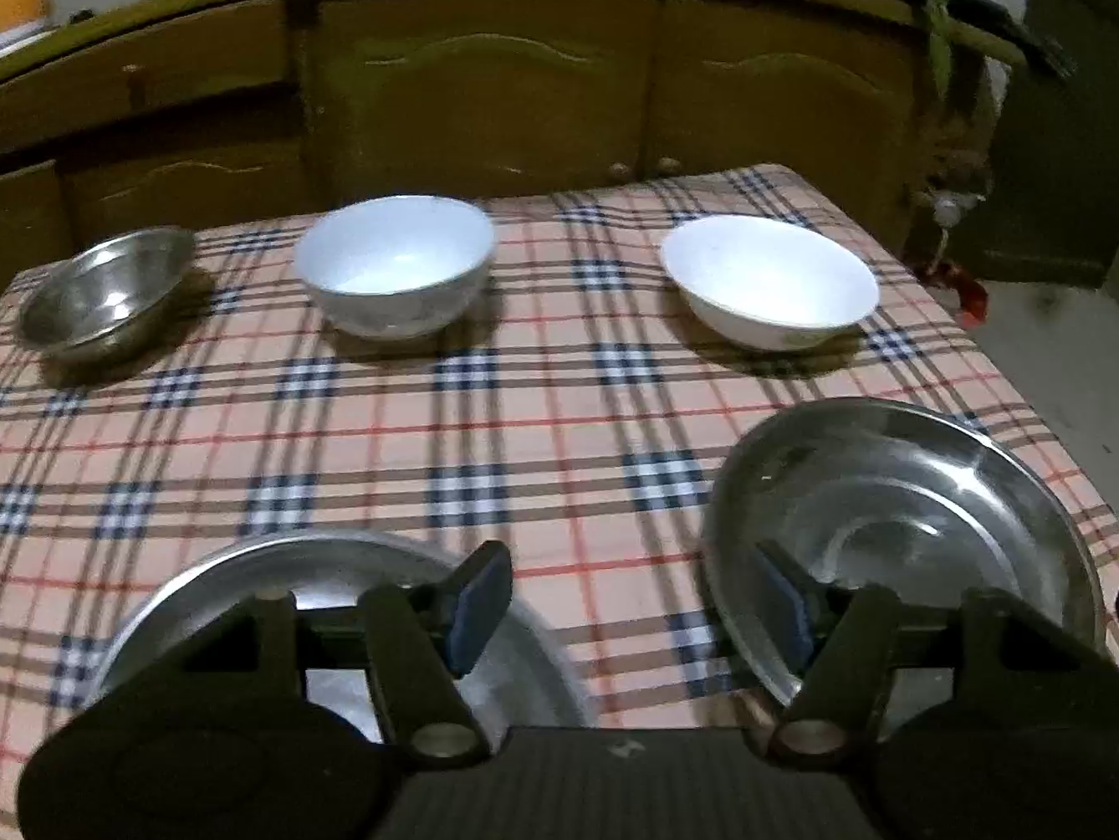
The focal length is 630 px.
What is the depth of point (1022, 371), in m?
1.225
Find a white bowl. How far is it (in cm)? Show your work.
Pixel: (770, 284)
Edge pixels: (663, 265), (876, 305)
Size in pixels = sqrt((876 - 663)**2 + (305 - 265)**2) = 217 px
Physical size ~ 14.1 cm
Distance from the camera = focal length * physical size / size in pixels = 630 * 14.1 / 217 = 40.9 cm
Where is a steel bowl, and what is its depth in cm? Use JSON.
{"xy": [101, 306], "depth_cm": 35.4}
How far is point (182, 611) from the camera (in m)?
0.200
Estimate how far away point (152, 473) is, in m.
0.270
